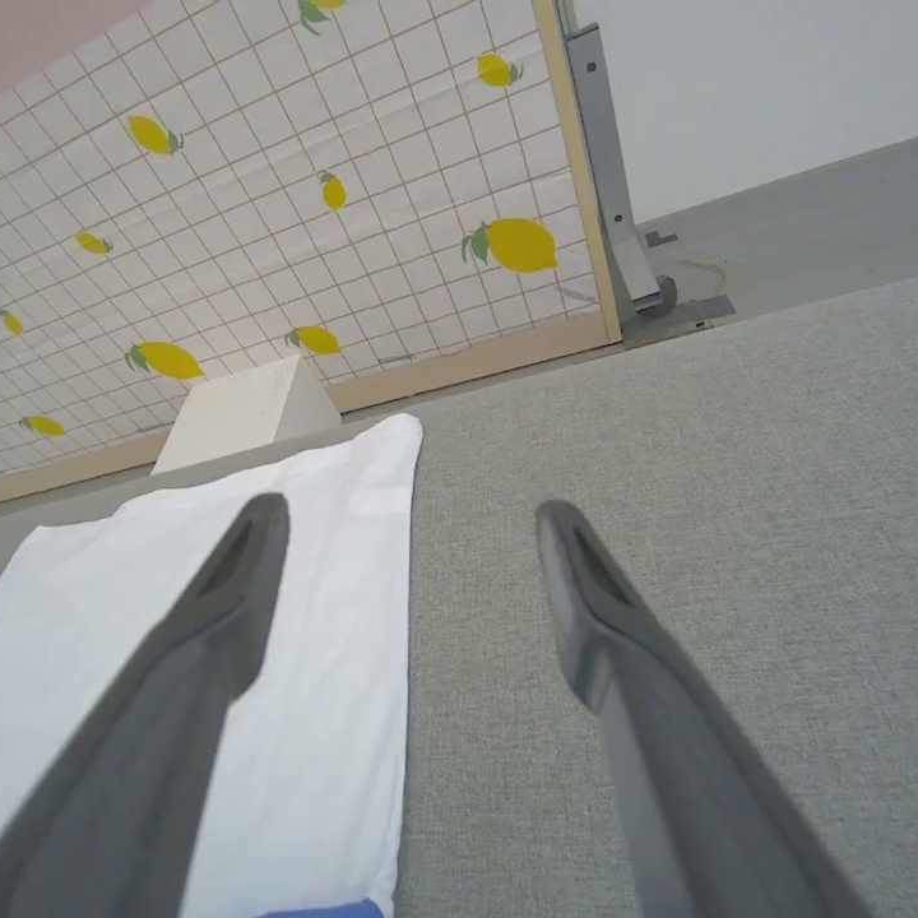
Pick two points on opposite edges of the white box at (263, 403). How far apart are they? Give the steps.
True span ≈ 26.1 cm
Opposite edges: (170, 429), (323, 388)
Span in pixels = √((323 - 170)² + (429 - 388)²) = 158 px
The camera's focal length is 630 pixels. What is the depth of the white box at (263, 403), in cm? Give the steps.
Depth = focal length × true span / span in pixels = 630 × 26.1 / 158 = 104.1 cm
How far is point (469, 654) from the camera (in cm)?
28.0
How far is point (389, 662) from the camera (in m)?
0.29
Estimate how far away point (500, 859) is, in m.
0.22
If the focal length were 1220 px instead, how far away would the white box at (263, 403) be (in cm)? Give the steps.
Depth = focal length × true span / span in pixels = 1220 × 26.1 / 158 = 201.5 cm
